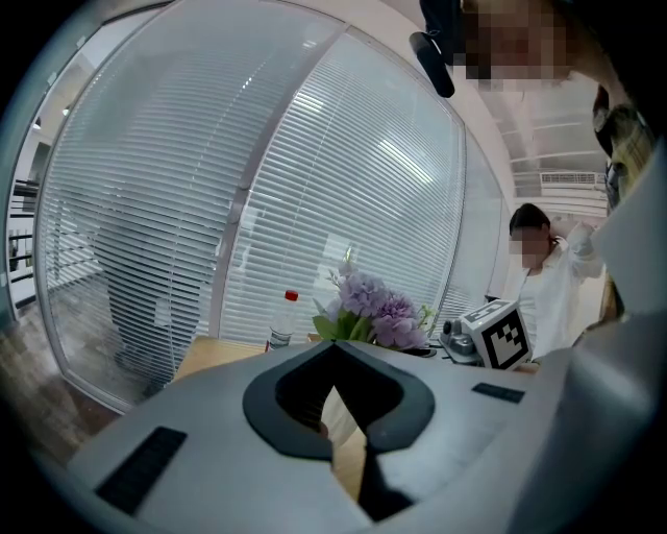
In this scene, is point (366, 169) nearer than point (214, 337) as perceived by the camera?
No

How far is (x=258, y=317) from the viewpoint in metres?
0.461

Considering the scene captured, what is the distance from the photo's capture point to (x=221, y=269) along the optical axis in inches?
14.81

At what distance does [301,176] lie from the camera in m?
0.449

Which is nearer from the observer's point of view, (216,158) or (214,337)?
(216,158)

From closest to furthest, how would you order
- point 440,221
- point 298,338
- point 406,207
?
point 298,338
point 406,207
point 440,221

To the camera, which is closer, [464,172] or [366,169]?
[366,169]

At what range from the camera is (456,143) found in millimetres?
737

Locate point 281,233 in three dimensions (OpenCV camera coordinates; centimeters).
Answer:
(-15.7, -9.8, 45.6)

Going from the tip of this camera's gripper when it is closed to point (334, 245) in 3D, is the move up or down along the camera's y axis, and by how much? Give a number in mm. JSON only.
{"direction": "up", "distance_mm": 121}

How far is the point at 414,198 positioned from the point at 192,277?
884 millimetres

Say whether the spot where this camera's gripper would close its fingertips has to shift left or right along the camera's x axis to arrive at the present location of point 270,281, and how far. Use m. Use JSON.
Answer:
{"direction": "left", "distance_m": 0.203}

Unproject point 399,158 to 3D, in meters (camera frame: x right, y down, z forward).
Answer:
(0.286, -0.469, 0.577)

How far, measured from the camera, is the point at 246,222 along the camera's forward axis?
1.345 feet

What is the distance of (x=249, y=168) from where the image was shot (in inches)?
14.04

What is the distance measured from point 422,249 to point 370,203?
0.361 metres

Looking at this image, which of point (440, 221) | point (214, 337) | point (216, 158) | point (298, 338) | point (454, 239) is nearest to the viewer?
point (216, 158)

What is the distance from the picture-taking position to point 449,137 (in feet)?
2.301

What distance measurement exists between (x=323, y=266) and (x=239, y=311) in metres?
0.306

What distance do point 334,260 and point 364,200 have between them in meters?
0.245

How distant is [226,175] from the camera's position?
353 mm

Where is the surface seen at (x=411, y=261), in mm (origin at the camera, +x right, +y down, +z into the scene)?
(355, -20, 680)

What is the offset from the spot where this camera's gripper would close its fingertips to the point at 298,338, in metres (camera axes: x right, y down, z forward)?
(-0.134, 0.207, 0.416)

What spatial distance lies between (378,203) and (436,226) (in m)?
0.389

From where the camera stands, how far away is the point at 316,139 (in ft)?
1.445

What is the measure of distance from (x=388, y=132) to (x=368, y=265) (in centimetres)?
57.9

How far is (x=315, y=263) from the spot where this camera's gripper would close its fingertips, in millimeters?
412
